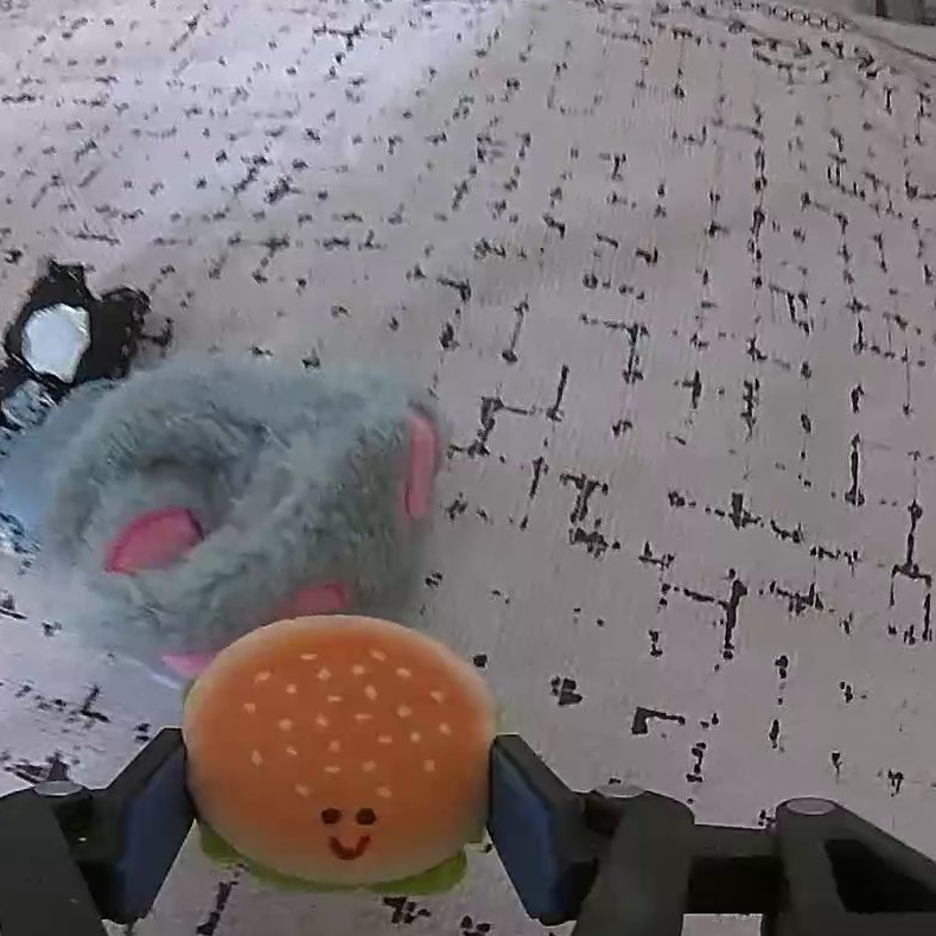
the burger plush grasp width (cm) = 4.5
closer to camera (the grey patterned cover vs the grey-blue plush toy) = grey-blue plush toy
